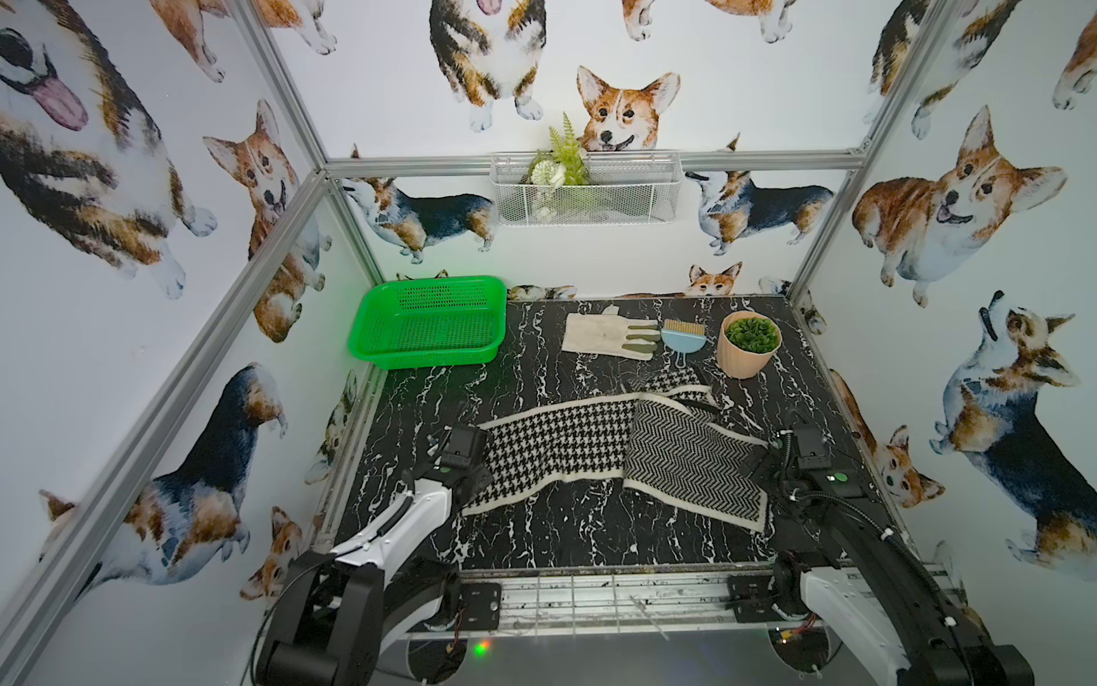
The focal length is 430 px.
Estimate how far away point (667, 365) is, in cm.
109.8
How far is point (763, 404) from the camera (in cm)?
102.2
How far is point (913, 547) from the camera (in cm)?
86.0
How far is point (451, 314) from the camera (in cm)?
121.0
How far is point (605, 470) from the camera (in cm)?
90.5
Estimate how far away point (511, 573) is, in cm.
80.3
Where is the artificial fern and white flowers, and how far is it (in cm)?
(561, 168), 83.3 cm
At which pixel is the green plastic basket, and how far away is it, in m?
(396, 323), 1.185 m
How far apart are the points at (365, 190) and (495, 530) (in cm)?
81.6
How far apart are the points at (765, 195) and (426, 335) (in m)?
0.94
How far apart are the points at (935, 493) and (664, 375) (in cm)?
56.4
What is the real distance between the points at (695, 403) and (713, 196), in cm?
50.3
